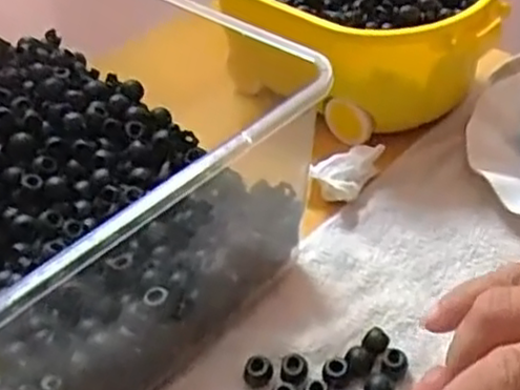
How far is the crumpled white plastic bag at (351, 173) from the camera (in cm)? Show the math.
Opposite edges: (312, 180), (384, 145)
True span ≈ 5.5 cm
Span in the image = √((384 − 312)² + (180 − 145)²) = 80 px
Focal length ≈ 730 px
Distance from the camera = focal length × true span / span in the image = 730 × 5.5 / 80 = 50.2 cm
